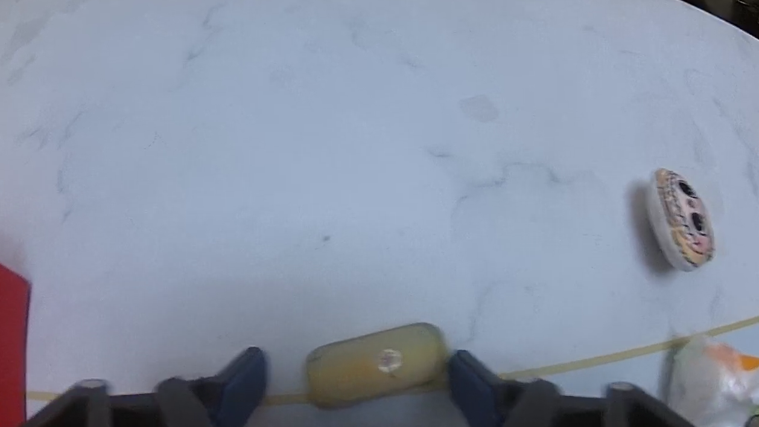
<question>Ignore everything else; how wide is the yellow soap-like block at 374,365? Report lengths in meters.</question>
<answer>0.023 meters</answer>
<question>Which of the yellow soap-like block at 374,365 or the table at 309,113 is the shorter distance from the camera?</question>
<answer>The yellow soap-like block</answer>
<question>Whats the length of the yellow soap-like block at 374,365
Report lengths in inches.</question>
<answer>2.0 inches</answer>
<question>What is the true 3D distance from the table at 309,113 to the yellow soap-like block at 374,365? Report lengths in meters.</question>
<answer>0.125 meters</answer>
